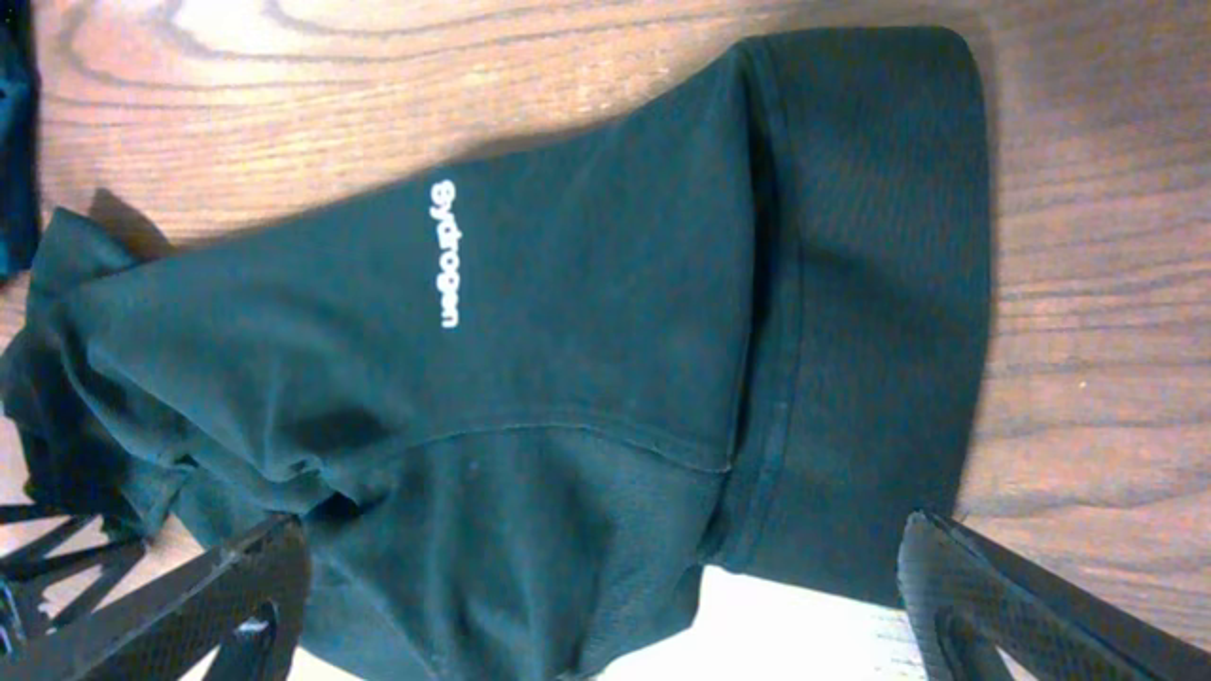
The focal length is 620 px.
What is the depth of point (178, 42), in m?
0.363
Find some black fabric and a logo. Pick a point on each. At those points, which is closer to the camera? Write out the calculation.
Black fabric: pixel (581, 367), depth: about 24.4 cm
Logo: pixel (443, 190), depth: about 27.1 cm
Depths: 24.4 < 27.1
Answer: black fabric
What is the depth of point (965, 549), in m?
0.079
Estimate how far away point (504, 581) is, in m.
0.262
